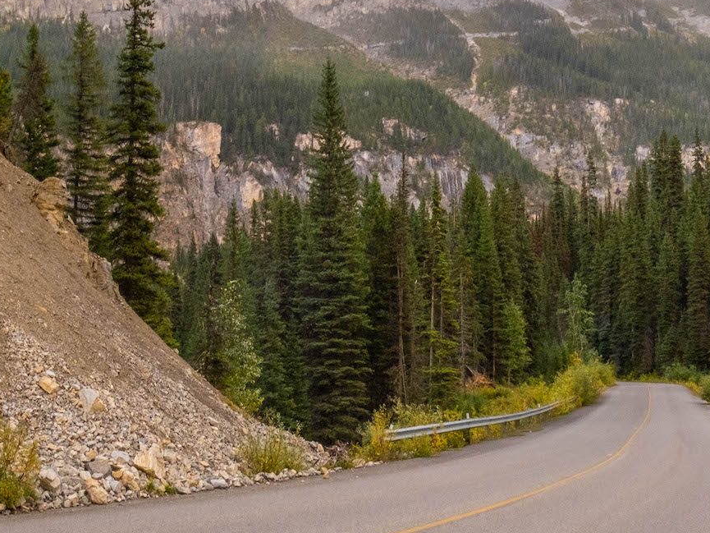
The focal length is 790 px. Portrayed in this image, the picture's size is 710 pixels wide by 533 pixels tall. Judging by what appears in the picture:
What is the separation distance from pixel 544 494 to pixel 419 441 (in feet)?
23.4

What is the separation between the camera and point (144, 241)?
28465 mm

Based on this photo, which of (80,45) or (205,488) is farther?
(80,45)

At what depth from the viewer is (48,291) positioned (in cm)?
1632

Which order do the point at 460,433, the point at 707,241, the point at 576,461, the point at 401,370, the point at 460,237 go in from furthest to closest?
the point at 707,241 > the point at 460,237 > the point at 401,370 > the point at 460,433 > the point at 576,461

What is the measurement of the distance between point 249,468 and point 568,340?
204ft

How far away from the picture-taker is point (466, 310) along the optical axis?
182ft

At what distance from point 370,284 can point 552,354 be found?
31.4 meters

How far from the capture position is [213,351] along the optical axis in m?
34.6

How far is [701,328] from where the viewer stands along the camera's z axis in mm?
80354

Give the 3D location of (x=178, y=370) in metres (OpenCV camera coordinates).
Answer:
(-4.36, 2.47, 18.77)

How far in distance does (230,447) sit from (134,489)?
3486mm

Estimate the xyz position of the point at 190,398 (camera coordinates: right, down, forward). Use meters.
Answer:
(-3.65, 2.80, 16.82)

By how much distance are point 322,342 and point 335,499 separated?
95.1ft

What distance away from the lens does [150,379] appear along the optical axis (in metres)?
16.2

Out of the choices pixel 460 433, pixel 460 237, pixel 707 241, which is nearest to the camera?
pixel 460 433

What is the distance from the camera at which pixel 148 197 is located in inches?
1118

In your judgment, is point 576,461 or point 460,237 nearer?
point 576,461

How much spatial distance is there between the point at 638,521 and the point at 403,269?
35283 mm

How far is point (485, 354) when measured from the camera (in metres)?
58.6

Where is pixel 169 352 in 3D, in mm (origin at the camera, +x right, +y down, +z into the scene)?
(-4885, 2174, 19981)

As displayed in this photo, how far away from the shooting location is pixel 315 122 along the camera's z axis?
40.8m

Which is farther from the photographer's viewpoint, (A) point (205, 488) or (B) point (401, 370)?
(B) point (401, 370)
